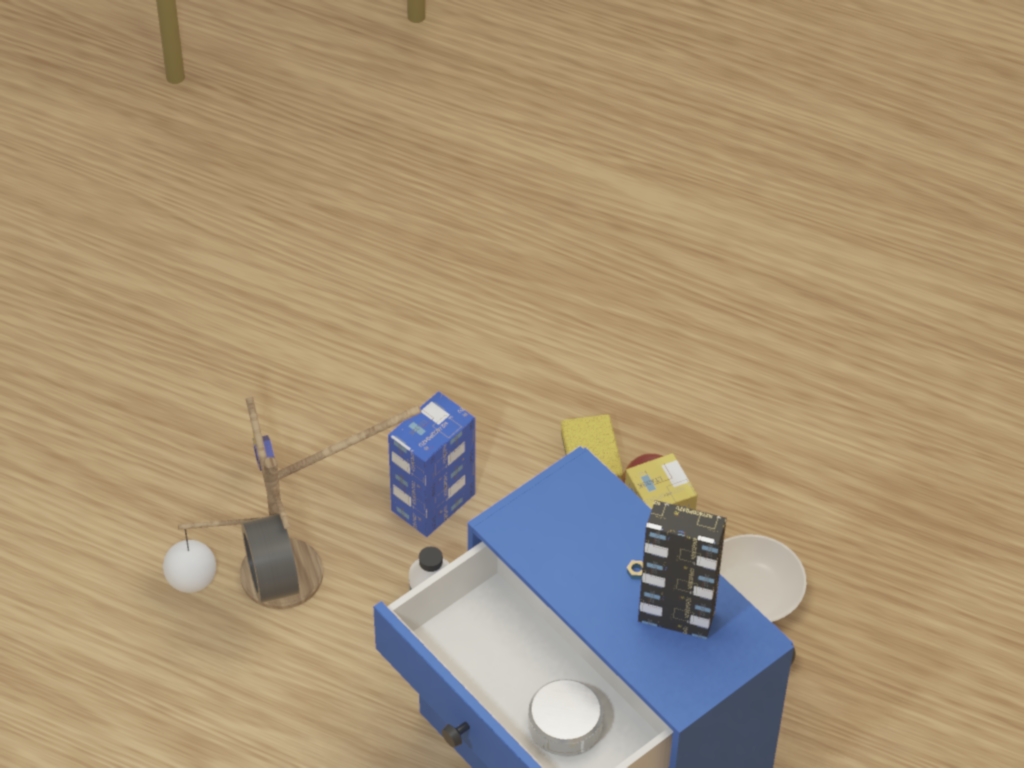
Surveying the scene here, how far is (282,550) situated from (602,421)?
561 millimetres

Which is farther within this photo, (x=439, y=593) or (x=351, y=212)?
(x=351, y=212)

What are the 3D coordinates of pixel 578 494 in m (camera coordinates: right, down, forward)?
(0.078, 0.130, 3.166)

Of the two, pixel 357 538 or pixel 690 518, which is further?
pixel 357 538

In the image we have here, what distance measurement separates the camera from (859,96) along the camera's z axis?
4.015 m

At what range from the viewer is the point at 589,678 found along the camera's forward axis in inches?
123.20

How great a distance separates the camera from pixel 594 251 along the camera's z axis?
12.542ft

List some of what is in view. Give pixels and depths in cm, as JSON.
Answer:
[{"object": "box", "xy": [432, 464], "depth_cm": 340.7}]

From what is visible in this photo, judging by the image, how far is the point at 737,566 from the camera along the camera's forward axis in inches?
137.31

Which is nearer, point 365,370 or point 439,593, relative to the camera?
point 439,593

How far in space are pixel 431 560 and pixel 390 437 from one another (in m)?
0.174

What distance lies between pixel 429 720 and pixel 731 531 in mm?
490

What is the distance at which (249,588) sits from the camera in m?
3.449

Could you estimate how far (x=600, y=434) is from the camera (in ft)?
11.781

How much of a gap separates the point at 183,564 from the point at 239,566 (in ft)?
0.422

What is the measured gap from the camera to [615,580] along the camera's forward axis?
10.144ft

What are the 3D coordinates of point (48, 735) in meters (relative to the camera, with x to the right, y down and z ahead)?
(-0.572, 0.434, 3.330)

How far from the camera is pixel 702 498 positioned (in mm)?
3560
